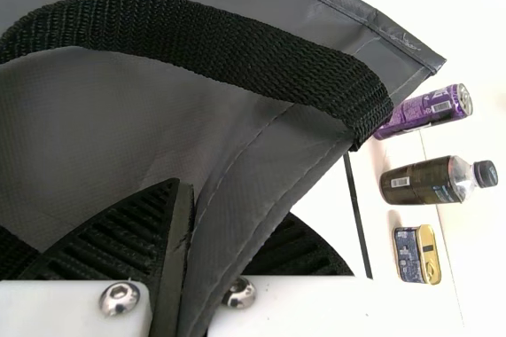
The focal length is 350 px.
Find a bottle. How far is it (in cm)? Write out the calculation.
Position in the image: (423, 183)
Edge pixels: (436, 158), (440, 203)
Size in the image = √((440 - 436)² + (203 - 158)²) = 45 px
Real size ≈ 7.3 cm
Distance from the camera = focal length · real size / size in the image = 350 · 7.3 / 45 = 56.8 cm
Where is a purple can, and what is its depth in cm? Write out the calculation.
Position in the image: (416, 113)
Edge pixels: (415, 97), (424, 125)
Size in the image = √((424 - 415)² + (125 - 97)²) = 29 px
Real size ≈ 5.1 cm
Distance from the camera = focal length · real size / size in the image = 350 · 5.1 / 29 = 61.6 cm
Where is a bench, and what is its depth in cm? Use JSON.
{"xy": [325, 205], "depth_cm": 51.6}
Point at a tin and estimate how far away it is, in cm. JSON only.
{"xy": [409, 254], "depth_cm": 58.7}
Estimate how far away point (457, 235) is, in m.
0.706
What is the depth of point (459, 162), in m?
0.545
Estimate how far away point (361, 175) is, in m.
0.589
